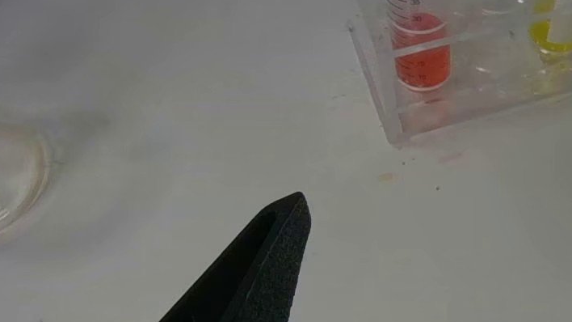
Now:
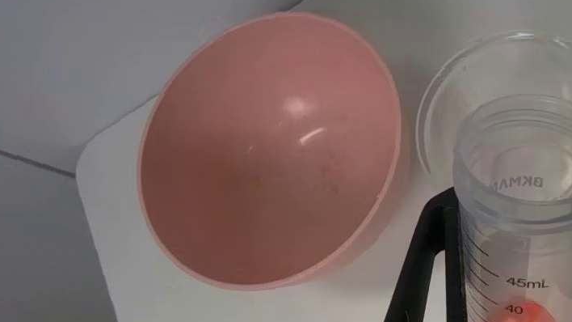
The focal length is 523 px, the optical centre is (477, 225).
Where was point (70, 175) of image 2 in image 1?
out of view
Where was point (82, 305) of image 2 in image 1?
out of view
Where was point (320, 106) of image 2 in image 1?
out of view
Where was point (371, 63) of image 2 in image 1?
out of view
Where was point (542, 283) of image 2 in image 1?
moved
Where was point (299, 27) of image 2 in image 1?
out of view
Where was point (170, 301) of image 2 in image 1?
out of view
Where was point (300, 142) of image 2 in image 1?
out of view
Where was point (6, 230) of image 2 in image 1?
out of view
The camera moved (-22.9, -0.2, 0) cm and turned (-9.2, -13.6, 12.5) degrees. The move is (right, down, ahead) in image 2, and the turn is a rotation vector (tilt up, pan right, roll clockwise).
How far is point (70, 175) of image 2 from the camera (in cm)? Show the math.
In image 1: out of view, so can't triangulate
Depth ≈ 40.4 cm
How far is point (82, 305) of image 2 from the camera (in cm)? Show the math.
In image 1: out of view, so can't triangulate
Depth ≈ 57.1 cm
